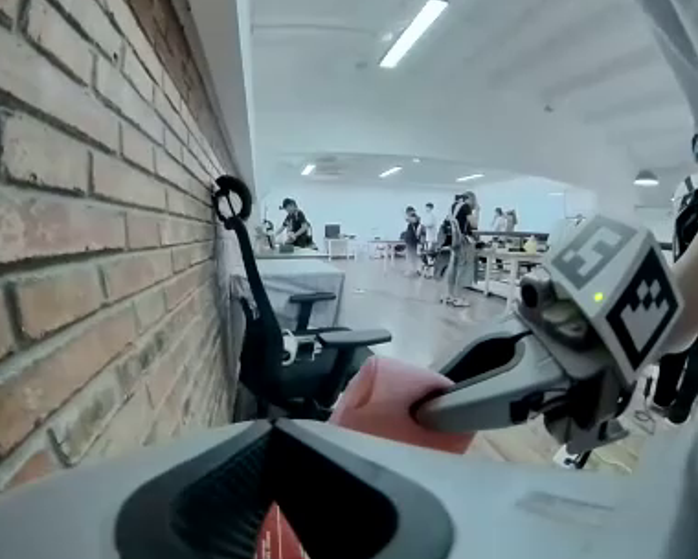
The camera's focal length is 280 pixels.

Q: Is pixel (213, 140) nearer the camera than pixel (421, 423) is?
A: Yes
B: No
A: B: No
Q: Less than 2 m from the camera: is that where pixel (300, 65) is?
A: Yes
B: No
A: B: No
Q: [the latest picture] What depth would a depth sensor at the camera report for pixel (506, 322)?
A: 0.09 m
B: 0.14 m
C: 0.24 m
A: C: 0.24 m
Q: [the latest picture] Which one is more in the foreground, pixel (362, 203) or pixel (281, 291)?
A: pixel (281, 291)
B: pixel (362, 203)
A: A: pixel (281, 291)
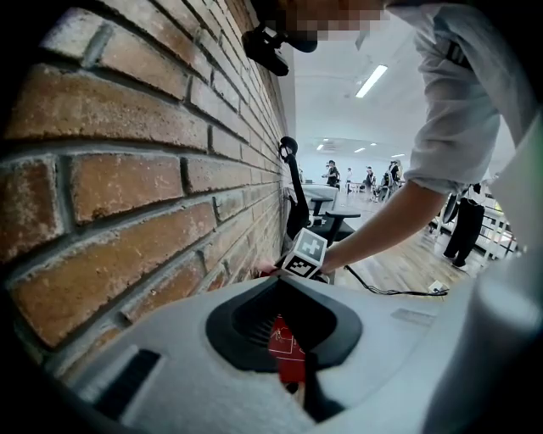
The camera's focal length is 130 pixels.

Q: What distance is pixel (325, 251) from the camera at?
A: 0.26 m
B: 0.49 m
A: A: 0.26 m
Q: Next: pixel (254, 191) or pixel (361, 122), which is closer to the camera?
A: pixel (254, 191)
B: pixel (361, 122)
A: A: pixel (254, 191)
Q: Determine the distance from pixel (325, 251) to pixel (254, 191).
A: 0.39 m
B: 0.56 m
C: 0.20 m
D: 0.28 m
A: D: 0.28 m
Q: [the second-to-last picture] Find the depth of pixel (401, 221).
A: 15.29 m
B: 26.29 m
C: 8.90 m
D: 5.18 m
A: D: 5.18 m
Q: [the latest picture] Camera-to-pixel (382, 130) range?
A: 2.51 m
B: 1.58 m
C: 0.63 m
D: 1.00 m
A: A: 2.51 m
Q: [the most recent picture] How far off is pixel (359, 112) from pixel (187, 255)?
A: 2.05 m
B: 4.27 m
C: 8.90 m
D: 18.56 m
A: B: 4.27 m
